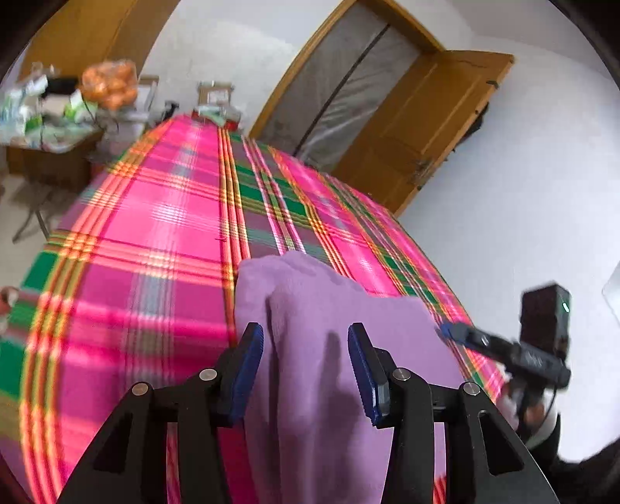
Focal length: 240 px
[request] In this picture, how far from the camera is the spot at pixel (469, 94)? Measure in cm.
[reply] About 83.3 centimeters from the camera.
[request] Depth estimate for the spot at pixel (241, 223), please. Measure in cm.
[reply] Close to 26.2 centimeters.
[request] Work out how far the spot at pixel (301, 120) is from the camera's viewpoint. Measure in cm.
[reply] 167.0 centimeters from the camera.
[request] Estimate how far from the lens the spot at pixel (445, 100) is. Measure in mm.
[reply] The depth is 995 millimeters.
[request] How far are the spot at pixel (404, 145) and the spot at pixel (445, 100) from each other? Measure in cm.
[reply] roughly 42.1 centimeters
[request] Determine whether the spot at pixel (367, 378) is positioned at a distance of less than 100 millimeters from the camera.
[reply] Yes.
